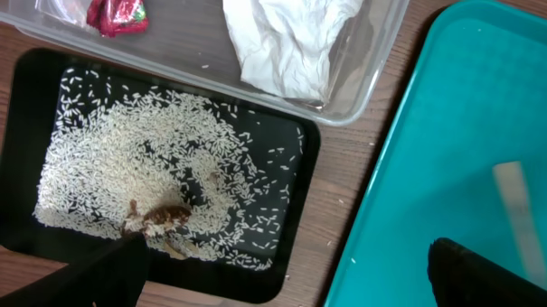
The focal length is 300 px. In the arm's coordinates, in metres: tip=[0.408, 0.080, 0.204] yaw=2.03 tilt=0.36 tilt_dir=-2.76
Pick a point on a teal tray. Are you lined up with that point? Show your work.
Teal tray: at (486, 114)
Going straight down, the gripper lands at: (283, 159)
Offset right in the picture ≈ 0.210 m
Offset up in the picture ≈ 0.048 m
Picture right, in the arm's axes = (cos(yaw), sin(yaw)) = (cos(2.03), sin(2.03)) = (-0.443, 0.896)
Picture up, in the arm's axes = (-sin(yaw), cos(yaw)) = (-0.896, -0.443)
Move = offset right × picture right + offset up × picture up = 0.210 × (-0.443, 0.896) + 0.048 × (-0.896, -0.443) = (-0.136, 0.167) m
New position = tip + move = (0.408, 0.080) + (-0.136, 0.167) = (0.272, 0.247) m
Distance to move = √((-0.136)² + 0.167²) = 0.215 m
Lined up (within 0.02 m)? 0.215 ≥ 0.02, so no
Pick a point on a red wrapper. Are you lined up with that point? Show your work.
Red wrapper: at (117, 13)
Going straight down, the gripper lands at: (283, 159)
Offset right in the picture ≈ -0.150 m
Offset up in the picture ≈ 0.134 m
Picture right, in the arm's axes = (cos(yaw), sin(yaw)) = (cos(2.03), sin(2.03)) = (-0.443, 0.896)
Picture up, in the arm's axes = (-sin(yaw), cos(yaw)) = (-0.896, -0.443)
Move = offset right × picture right + offset up × picture up = -0.150 × (-0.443, 0.896) + 0.134 × (-0.896, -0.443) = (-0.054, -0.194) m
New position = tip + move = (0.408, 0.080) + (-0.054, -0.194) = (0.354, -0.114) m
Distance to move = √((-0.054)² + (-0.194)²) = 0.201 m
Lined up (within 0.02 m)? 0.201 ≥ 0.02, so no
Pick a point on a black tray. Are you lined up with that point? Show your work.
Black tray: at (213, 278)
Going straight down, the gripper lands at: (283, 159)
Offset right in the picture ≈ -0.074 m
Offset up in the picture ≈ -0.131 m
Picture right, in the arm's axes = (cos(yaw), sin(yaw)) = (cos(2.03), sin(2.03)) = (-0.443, 0.896)
Picture up, in the arm's axes = (-sin(yaw), cos(yaw)) = (-0.896, -0.443)
Move = offset right × picture right + offset up × picture up = -0.074 × (-0.443, 0.896) + (-0.131) × (-0.896, -0.443) = (0.150, -0.008) m
New position = tip + move = (0.408, 0.080) + (0.150, -0.008) = (0.558, 0.072) m
Distance to move = √(0.150² + (-0.008)²) = 0.150 m
Lined up (within 0.02 m)? 0.150 ≥ 0.02, so no
